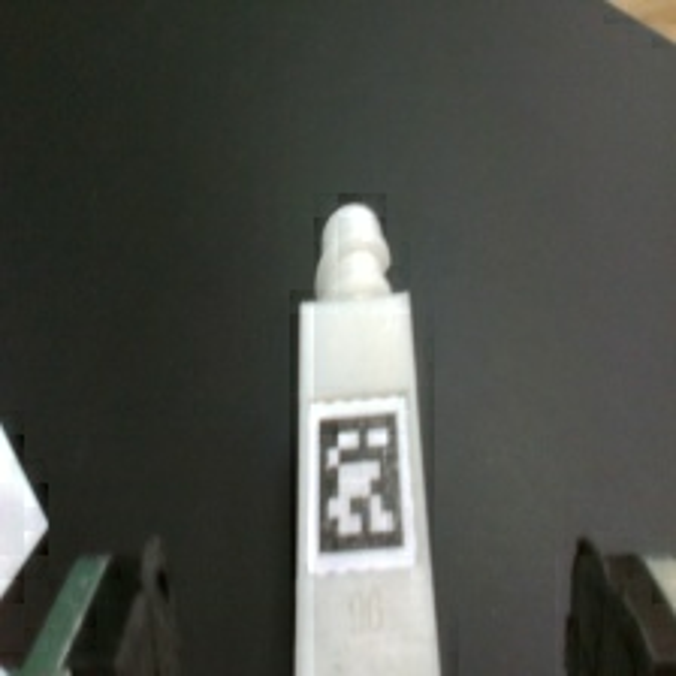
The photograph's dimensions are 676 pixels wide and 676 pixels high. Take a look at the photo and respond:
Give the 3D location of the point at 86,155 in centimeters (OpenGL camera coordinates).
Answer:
(-10.9, 4.2, -20.3)

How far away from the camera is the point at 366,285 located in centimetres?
13.9

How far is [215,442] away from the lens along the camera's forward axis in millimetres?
155

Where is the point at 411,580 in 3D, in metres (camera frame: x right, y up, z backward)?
(0.015, -0.031, -0.106)

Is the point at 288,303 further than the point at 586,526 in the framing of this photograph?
Yes

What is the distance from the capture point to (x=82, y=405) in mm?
162

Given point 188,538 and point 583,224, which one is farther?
point 583,224

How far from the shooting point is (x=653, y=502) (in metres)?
0.141

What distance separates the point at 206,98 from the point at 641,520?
0.613 ft

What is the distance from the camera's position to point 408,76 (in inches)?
8.25

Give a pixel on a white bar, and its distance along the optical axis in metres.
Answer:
(363, 454), 0.117 metres

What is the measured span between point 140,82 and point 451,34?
0.142 m

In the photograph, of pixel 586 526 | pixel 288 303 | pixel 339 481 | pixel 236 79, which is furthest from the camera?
pixel 236 79

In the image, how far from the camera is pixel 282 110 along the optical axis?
0.677ft

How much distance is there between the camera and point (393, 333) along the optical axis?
5.04 inches

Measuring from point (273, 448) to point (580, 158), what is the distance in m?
0.135

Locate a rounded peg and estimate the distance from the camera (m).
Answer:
(360, 242), 0.147 m

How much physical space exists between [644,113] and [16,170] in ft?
0.858

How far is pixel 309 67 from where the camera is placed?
0.215 m
